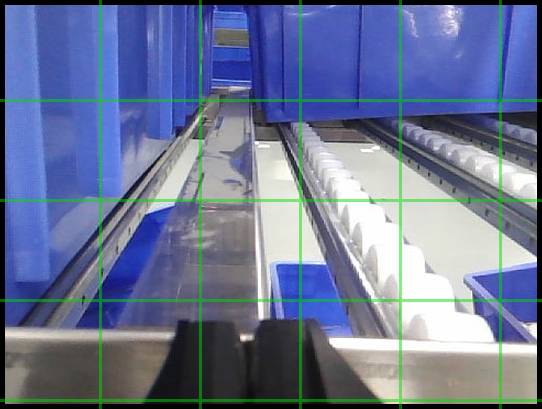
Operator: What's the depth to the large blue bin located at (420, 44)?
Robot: approximately 70.0cm
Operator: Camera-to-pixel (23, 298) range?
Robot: approximately 18.2cm
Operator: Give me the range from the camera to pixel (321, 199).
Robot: approximately 39.9cm
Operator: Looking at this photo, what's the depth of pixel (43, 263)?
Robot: approximately 16.9cm
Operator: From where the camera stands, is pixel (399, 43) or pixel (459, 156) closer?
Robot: pixel (459, 156)
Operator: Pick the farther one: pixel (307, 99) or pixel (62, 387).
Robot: pixel (307, 99)
